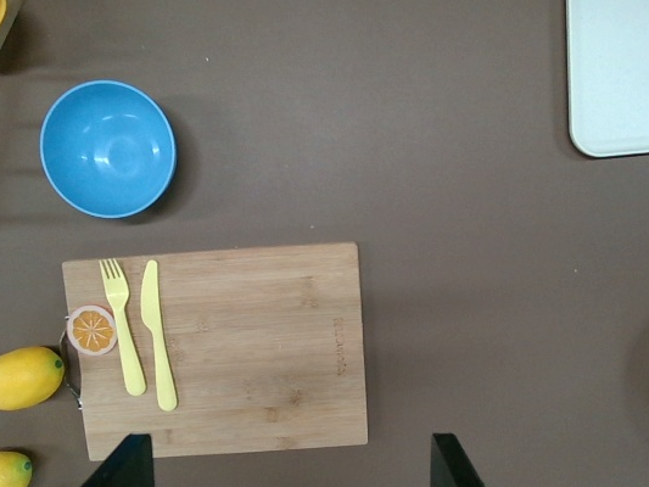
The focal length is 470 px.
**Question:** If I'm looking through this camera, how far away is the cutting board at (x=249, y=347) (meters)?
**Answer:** The camera is 0.530 meters from the cutting board at (x=249, y=347).

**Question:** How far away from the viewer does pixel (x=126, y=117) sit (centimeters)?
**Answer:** Maybe 50.6 centimeters.

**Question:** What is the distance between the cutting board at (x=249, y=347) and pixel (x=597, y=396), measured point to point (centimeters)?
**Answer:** ~41.9 centimeters

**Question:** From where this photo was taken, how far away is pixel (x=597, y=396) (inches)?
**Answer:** It's about 21.9 inches away.

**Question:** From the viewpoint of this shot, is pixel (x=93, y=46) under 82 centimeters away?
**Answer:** Yes

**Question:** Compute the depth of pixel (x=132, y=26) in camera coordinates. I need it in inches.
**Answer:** Pixel (x=132, y=26) sits about 20.4 inches away.

